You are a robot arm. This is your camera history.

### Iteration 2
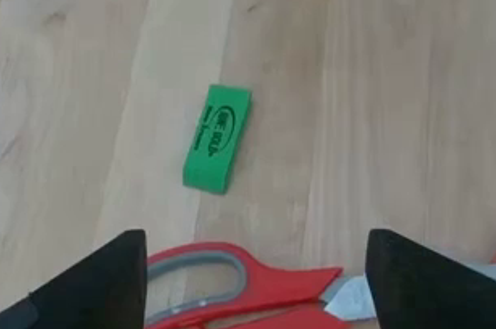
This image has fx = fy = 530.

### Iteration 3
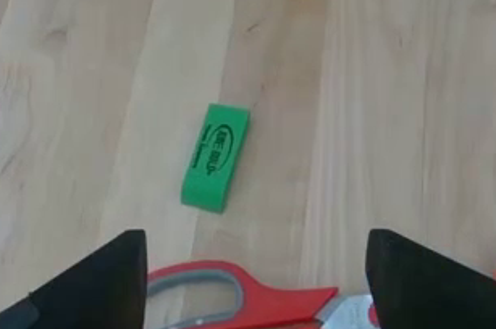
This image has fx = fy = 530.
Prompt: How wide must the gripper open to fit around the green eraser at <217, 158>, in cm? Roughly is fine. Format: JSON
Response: {"result_cm": 2}

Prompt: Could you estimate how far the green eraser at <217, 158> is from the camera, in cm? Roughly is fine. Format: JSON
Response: {"result_cm": 23}

